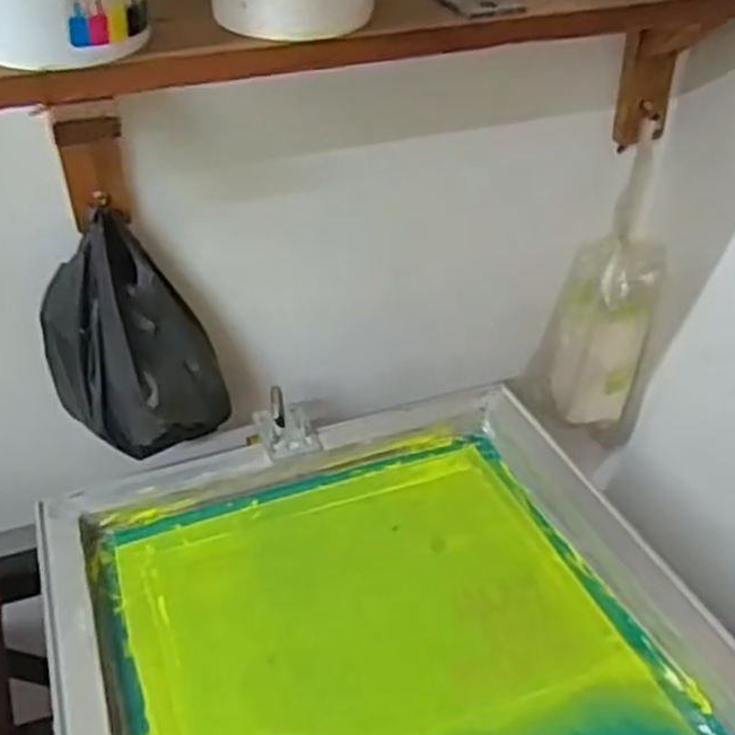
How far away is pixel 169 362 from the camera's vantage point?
2.589ft

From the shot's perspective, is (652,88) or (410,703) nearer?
(410,703)

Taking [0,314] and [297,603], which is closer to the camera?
[297,603]

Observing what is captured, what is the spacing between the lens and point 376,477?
81.6cm

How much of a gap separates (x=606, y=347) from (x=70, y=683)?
68.5cm

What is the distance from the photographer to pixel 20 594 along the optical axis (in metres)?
0.80

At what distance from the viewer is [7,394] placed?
100.8 centimetres

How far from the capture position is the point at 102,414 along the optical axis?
790mm

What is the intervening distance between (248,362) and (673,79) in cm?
53.6

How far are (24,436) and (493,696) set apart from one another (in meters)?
0.66

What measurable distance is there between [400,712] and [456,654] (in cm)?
6.4

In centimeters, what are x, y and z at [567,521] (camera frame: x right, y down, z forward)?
(17.4, 13.3, 75.8)

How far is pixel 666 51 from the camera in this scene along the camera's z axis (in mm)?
817

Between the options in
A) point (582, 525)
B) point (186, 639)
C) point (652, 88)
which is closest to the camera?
point (186, 639)

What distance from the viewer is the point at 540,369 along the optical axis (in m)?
1.05

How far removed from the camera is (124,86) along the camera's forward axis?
0.53 meters

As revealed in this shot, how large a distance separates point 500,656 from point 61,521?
390 mm

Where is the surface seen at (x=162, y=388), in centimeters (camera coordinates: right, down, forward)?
(-18.8, 2.0, 78.3)

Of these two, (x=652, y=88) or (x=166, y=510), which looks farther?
(x=652, y=88)

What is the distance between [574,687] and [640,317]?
1.640 feet

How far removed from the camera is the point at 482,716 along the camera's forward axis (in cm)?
61.0

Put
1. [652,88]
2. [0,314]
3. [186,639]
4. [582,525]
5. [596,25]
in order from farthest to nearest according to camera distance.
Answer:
[0,314], [652,88], [582,525], [186,639], [596,25]

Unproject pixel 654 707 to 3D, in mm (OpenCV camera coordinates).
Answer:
(199, 236, 608)
